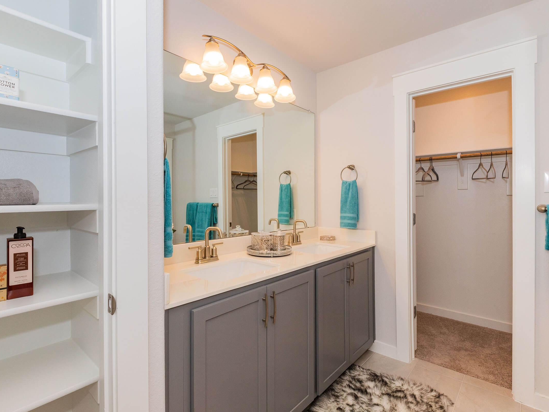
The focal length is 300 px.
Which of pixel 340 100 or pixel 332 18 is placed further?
pixel 340 100

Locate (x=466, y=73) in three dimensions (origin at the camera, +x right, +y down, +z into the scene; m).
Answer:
(1.28, -0.88, 1.93)

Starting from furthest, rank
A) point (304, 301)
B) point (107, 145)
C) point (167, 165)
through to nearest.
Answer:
point (304, 301)
point (167, 165)
point (107, 145)

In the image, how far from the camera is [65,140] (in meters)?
1.29

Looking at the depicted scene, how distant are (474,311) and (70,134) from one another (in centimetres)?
345

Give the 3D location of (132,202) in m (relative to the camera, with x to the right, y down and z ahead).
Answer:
(-0.48, -0.01, 1.02)

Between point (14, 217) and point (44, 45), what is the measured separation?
0.65 meters

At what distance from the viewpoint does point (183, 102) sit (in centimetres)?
175

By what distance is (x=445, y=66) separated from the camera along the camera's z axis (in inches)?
79.4

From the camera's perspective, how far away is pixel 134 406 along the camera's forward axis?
1.02m

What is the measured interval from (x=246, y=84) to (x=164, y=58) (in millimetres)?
551

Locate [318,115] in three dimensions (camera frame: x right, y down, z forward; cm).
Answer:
(41, -84, 275)

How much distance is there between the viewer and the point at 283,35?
6.92 feet

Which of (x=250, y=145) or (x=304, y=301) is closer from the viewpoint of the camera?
(x=304, y=301)

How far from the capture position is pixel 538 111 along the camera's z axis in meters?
1.69

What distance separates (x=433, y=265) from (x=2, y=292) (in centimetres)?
330

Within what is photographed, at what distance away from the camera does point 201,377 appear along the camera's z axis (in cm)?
116

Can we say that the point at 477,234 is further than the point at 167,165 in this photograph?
Yes

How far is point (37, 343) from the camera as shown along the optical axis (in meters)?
1.21

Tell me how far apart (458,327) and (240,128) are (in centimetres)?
269

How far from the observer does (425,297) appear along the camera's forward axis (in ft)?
10.3

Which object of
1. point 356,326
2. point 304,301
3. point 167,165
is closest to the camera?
point 167,165

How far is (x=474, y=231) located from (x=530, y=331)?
127cm
